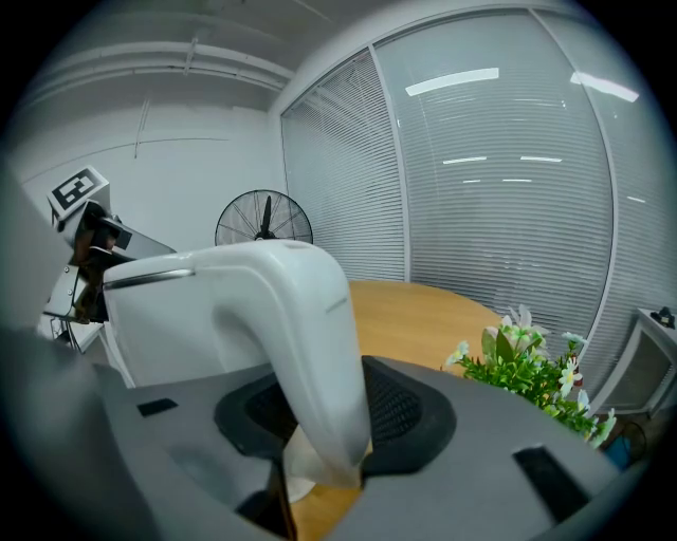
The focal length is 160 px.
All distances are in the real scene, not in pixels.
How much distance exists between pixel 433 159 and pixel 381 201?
349 mm

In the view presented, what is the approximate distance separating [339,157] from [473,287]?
109.8 cm

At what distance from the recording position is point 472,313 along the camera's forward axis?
424mm

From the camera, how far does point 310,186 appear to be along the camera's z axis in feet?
3.76

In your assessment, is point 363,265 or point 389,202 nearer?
point 389,202

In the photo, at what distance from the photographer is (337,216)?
1062 millimetres

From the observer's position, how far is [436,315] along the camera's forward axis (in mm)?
454

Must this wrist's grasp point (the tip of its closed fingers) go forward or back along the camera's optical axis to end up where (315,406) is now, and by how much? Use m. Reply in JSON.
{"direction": "back", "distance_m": 0.045}

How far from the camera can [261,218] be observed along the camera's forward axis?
104.4 cm

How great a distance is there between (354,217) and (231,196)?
1.05 m

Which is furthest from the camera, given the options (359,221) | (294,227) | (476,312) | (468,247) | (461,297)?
(294,227)

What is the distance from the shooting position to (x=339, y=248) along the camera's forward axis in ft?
3.71

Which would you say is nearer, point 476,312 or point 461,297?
point 476,312

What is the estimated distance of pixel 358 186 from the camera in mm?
908

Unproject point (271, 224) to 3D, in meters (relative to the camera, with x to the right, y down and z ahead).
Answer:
(-0.495, -0.352, 1.084)

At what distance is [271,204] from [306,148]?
0.55 m

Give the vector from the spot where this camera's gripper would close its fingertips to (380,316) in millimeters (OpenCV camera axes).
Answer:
(141, 91, 399)

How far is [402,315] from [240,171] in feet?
5.28

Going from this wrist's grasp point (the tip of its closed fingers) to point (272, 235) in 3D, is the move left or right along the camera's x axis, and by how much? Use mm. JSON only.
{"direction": "left", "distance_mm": 485}

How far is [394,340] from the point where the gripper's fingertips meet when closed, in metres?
0.33

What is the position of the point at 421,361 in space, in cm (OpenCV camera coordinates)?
(17.6, 19.2, 29.5)

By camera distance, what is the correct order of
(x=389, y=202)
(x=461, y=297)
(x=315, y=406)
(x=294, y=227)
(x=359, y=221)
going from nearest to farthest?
(x=315, y=406) → (x=461, y=297) → (x=389, y=202) → (x=359, y=221) → (x=294, y=227)

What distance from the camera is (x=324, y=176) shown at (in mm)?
1041

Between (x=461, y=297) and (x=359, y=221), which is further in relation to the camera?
(x=359, y=221)

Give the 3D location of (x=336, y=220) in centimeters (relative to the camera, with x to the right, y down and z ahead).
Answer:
(-1.7, -36.4, 107.5)

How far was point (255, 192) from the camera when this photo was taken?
984mm

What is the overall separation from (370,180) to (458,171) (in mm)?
470
